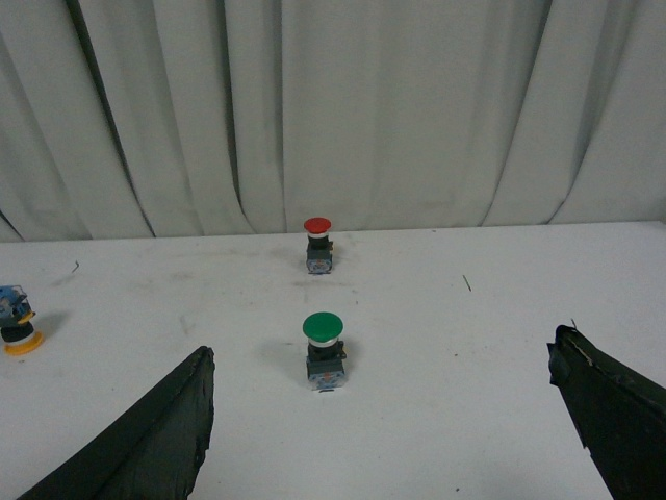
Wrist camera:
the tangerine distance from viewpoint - Not in the image
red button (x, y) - x=317, y=243
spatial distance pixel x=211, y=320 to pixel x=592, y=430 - 48.1 cm
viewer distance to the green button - 38.7 cm
